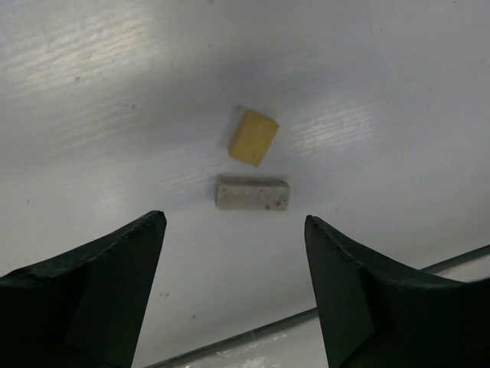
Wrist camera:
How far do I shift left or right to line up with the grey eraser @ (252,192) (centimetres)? 1.1 centimeters to the right
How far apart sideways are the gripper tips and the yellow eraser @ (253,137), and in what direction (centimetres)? 1.1 centimeters to the right
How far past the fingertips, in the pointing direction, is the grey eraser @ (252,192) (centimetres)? 5.2 centimeters
